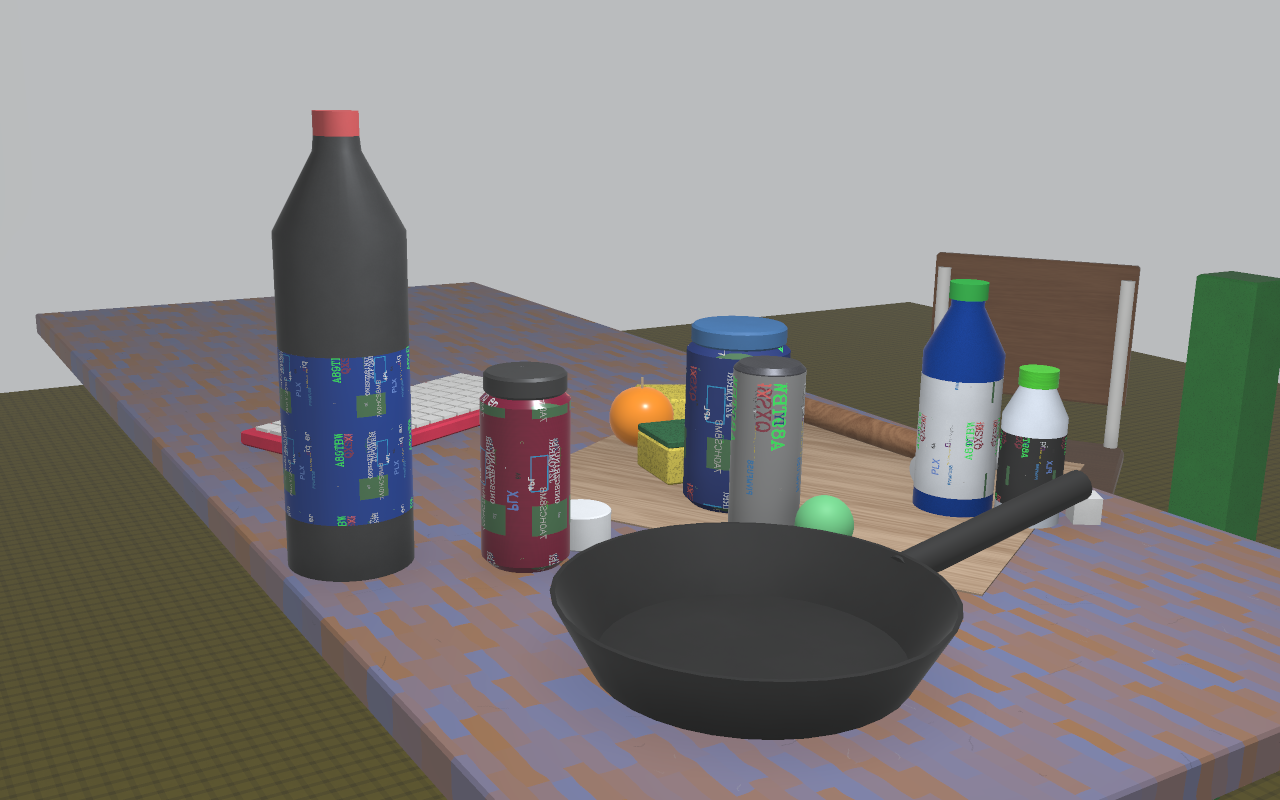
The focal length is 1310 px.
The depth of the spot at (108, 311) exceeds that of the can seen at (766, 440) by 89.5 cm.
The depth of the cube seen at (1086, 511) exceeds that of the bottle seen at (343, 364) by 17.6 cm.
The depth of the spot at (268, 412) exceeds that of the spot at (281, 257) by 47.1 cm.
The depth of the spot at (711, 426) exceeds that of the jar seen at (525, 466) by 13.5 cm.
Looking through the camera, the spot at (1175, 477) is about 219.8 cm away.
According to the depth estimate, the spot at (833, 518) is 93.1 cm from the camera.
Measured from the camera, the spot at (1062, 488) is 89.5 cm away.
